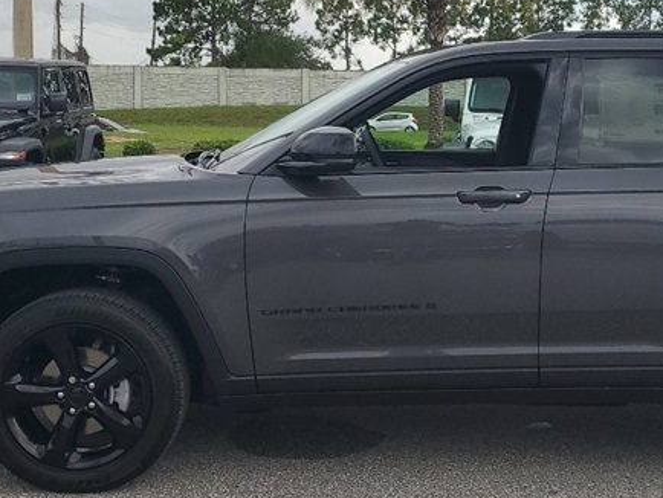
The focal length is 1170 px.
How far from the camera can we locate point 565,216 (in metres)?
4.32

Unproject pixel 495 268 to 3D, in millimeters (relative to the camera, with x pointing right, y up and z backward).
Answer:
(615, -72, -4353)

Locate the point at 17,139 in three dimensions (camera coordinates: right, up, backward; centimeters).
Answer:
(-292, 103, -1127)

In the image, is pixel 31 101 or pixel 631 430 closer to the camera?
pixel 631 430

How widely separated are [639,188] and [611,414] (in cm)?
156

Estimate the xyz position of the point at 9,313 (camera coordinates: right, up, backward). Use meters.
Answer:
(-1.25, -0.25, -4.79)

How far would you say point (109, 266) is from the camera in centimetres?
461

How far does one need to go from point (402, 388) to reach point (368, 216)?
673mm

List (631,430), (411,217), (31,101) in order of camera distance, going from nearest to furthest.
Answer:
(411,217) < (631,430) < (31,101)

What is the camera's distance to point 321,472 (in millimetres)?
4781

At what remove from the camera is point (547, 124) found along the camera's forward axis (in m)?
4.46

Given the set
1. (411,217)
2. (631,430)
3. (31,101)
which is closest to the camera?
(411,217)

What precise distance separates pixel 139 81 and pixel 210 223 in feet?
166

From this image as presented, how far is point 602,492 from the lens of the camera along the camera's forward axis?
14.7 ft

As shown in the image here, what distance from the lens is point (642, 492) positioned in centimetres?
446

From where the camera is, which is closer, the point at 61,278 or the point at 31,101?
the point at 61,278

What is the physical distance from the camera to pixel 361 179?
4445 millimetres

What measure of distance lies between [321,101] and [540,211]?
122 cm

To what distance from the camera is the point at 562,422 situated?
5.40 metres

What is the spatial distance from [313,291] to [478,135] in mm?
1405

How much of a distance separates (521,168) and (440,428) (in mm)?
1465

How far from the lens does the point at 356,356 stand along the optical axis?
444 cm

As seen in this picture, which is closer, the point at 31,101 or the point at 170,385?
the point at 170,385
